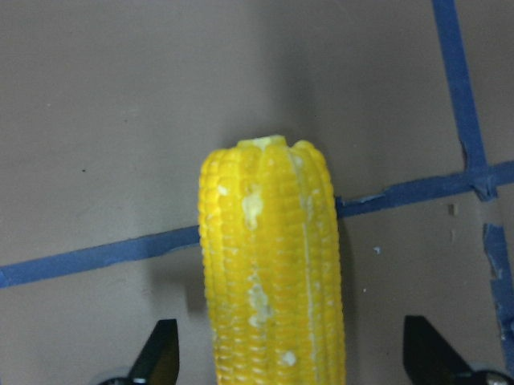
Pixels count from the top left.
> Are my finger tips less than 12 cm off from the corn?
yep
